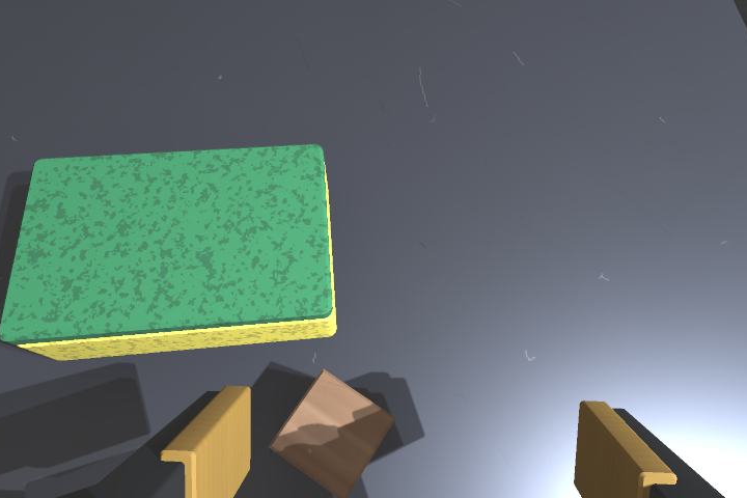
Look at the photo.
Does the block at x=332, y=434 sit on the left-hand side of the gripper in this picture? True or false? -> true
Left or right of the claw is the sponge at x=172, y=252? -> I'd say left.
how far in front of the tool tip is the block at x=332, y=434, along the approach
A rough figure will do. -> About 2 centimeters along the axis.
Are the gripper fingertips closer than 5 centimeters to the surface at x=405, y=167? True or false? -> false
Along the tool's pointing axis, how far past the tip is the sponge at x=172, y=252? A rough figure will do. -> 4 centimeters along the approach axis.
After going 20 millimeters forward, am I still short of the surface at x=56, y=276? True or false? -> true
